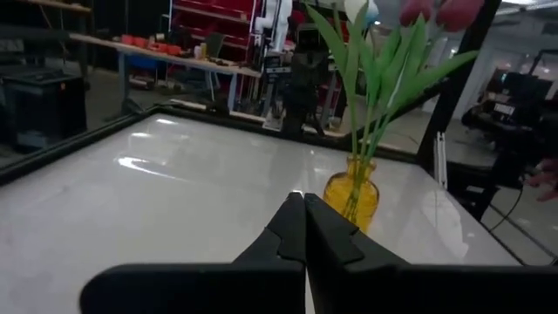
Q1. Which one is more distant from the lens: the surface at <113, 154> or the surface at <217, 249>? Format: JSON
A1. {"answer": "surface at <113, 154>"}

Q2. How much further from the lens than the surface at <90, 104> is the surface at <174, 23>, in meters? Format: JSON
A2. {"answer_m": 0.902}

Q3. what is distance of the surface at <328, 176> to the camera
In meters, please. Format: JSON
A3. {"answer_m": 0.584}

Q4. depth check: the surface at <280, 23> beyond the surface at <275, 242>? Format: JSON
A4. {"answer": true}

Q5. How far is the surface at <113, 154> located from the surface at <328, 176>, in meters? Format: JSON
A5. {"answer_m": 0.404}

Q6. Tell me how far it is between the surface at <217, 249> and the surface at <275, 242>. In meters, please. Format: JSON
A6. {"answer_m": 0.287}

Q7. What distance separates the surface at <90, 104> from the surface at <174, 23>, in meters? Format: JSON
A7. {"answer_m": 1.779}

